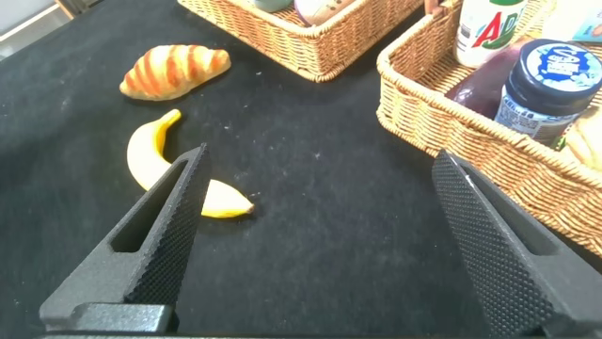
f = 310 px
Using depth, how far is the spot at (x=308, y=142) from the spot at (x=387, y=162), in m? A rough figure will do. Somewhere around 0.08m.
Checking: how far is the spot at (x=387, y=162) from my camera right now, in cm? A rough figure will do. It's 29cm away.
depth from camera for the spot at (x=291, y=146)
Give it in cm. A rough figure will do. That's 32cm.
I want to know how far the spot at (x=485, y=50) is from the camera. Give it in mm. 295mm.
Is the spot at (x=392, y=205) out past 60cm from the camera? nope
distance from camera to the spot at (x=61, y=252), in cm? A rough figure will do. It's about 31cm away.
